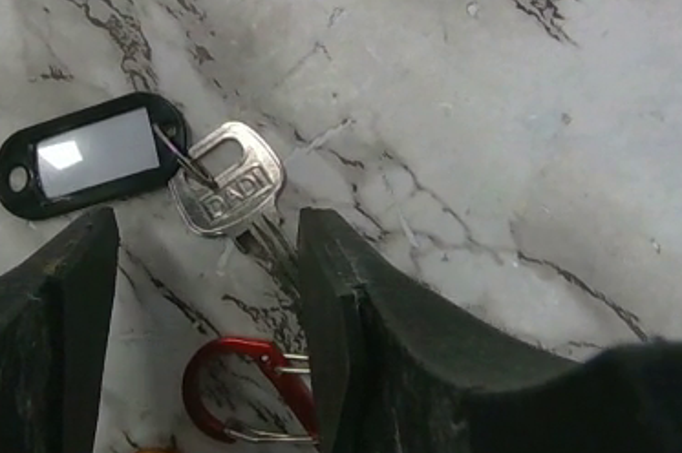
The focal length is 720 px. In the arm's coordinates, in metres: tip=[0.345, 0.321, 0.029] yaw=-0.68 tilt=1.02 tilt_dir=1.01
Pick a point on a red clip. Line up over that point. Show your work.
Red clip: at (278, 366)
Where the gripper would land: (218, 221)
Gap right in the image ≈ 0.014 m
Gap up in the image ≈ -0.031 m
Image right, in the arm's axes = (cos(yaw), sin(yaw)) = (cos(-0.68), sin(-0.68)) = (0.778, -0.629)
Image up, in the arm's axes = (-sin(yaw), cos(yaw)) = (0.629, 0.778)
Move = gap right · image right + gap up · image up = 0.014 · (0.778, -0.629) + (-0.031) · (0.629, 0.778) = (-0.009, -0.033) m
Target = tip + move = (0.345, 0.321) + (-0.009, -0.033) = (0.336, 0.288) m
Length of the move = √((-0.009)² + (-0.033)²) = 0.034 m
Lined up before the move (within 0.02 m)? 0.034 ≥ 0.02, so no
